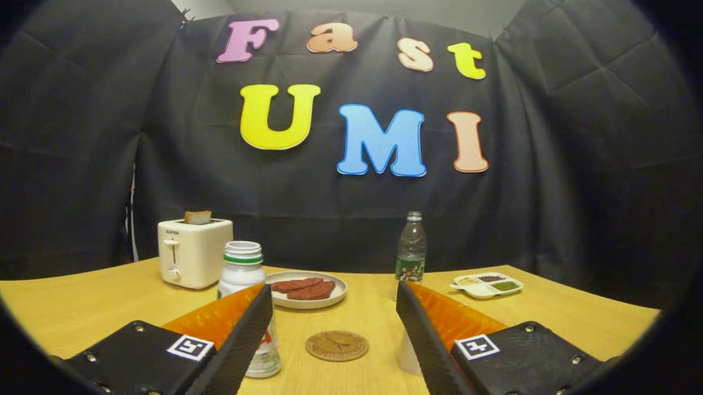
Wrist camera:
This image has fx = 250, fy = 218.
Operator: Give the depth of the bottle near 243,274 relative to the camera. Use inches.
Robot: 8.3 inches or so.
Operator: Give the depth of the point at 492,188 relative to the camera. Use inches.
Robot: 37.0 inches or so.
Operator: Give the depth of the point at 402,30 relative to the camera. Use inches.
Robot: 38.2 inches or so.
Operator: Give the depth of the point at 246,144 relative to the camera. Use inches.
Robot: 34.6 inches or so.
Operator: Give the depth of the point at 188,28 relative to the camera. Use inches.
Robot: 31.6 inches or so.
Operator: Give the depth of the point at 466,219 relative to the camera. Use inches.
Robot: 36.6 inches or so.
